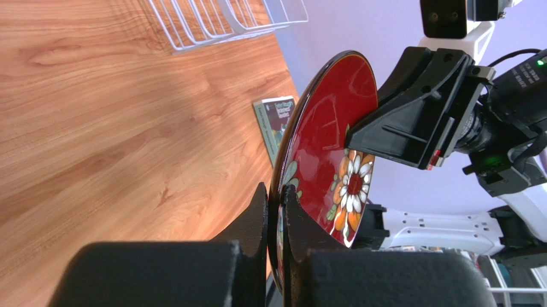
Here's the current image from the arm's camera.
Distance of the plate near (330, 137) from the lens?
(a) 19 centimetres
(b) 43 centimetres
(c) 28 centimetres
a
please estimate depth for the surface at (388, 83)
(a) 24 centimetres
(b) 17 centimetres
a
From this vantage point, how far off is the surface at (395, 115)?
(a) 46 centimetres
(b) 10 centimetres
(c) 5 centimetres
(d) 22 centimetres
d
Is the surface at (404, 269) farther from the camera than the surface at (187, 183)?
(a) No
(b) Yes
a
